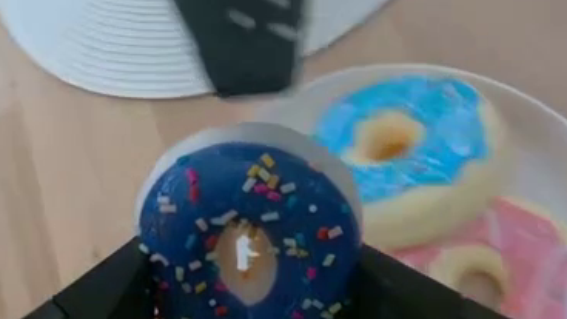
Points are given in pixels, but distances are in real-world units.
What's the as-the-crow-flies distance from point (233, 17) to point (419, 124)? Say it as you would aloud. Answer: Sixteen centimetres.
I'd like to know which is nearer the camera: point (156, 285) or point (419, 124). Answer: Point (156, 285).
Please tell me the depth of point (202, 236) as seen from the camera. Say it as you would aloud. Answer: Eight centimetres.
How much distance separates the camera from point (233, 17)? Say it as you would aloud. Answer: Seven centimetres.
